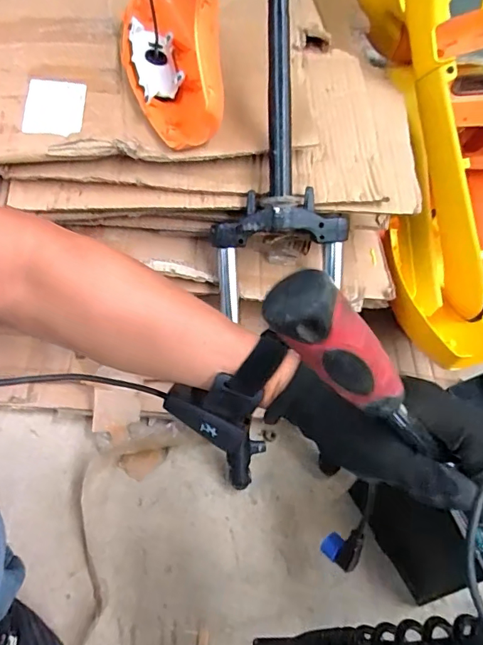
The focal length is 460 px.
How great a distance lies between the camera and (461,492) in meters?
0.294

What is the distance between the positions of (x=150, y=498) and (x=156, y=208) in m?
0.398

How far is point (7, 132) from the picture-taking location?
524 mm

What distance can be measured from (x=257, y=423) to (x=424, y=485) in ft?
1.477

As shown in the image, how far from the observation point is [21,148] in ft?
1.723

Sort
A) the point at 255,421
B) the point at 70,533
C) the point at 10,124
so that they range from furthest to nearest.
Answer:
the point at 255,421 > the point at 70,533 > the point at 10,124

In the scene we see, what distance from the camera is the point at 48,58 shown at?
22.73 inches

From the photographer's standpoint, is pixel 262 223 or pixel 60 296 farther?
pixel 262 223

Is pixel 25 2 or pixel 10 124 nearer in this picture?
pixel 10 124

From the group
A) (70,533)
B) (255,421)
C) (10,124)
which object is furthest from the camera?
(255,421)

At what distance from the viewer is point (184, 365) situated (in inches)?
12.74

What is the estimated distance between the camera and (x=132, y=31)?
1.988ft

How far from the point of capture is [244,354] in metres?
0.319

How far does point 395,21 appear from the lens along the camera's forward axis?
80.6 centimetres

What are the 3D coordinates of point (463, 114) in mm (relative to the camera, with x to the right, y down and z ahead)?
(344, -326, 750)

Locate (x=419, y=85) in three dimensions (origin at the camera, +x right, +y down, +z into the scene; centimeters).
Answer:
(26.9, -36.4, 72.7)

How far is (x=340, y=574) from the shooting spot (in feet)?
2.024

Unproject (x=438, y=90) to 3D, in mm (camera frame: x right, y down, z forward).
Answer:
(279, -334, 684)

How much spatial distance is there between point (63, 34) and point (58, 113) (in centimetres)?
15.9

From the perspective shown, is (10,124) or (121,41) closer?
(10,124)

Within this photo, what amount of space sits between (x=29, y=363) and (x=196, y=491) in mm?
321

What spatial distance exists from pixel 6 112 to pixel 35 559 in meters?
0.562

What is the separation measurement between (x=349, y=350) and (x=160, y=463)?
53.6cm
